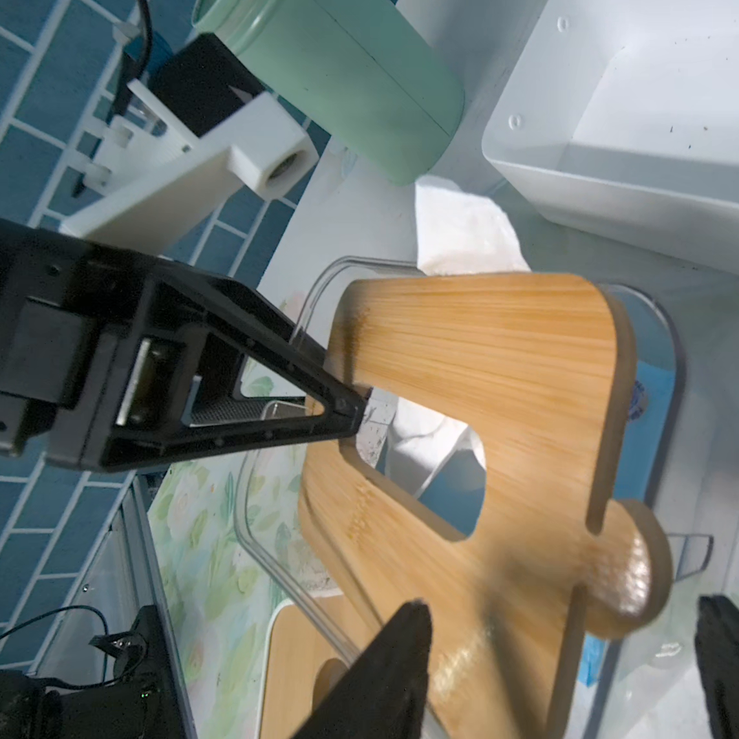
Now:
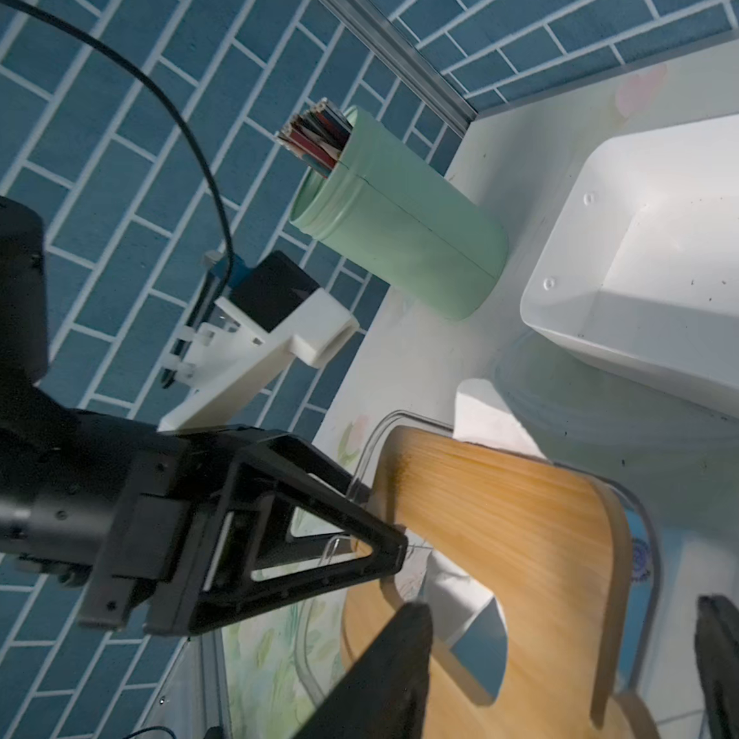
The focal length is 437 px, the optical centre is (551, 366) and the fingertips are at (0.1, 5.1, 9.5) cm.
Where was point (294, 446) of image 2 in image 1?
[228, 285]
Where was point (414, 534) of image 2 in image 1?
[374, 389]
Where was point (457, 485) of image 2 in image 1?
[424, 324]
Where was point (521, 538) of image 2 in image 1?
[502, 360]
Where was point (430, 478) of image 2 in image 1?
[391, 325]
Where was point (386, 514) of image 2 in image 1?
[344, 375]
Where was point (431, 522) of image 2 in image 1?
[394, 370]
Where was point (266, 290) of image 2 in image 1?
[196, 86]
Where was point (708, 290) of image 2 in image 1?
[687, 137]
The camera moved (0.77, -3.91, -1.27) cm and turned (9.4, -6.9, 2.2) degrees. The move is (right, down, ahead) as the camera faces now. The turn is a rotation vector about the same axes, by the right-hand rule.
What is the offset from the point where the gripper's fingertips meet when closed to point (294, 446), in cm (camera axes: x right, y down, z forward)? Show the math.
Same point in image 1: (228, 285)
Lens distortion: small, but non-square pixels can throw off triangulation
Depth ~ 23.4 cm
Right of the camera ~ -13.9 cm
Down from the camera ~ 4.0 cm
From the fingertips = (right, down, depth) - fingertips = (-13.9, 4.0, 23.4) - (0.1, 5.1, 9.5) = (-14.0, -1.1, 13.9) cm
Would closing now pinch that exact spot? no
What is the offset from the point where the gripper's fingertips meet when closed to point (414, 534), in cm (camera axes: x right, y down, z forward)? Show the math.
Same point in image 1: (374, 389)
Lens distortion: small, but non-square pixels can throw off triangulation
Depth ~ 20.6 cm
Right of the camera ~ -6.5 cm
Down from the camera ~ 7.4 cm
From the fingertips = (right, down, depth) - fingertips = (-6.5, 7.4, 20.6) - (0.1, 5.1, 9.5) = (-6.6, 2.3, 11.1) cm
Would closing now pinch that exact spot? no
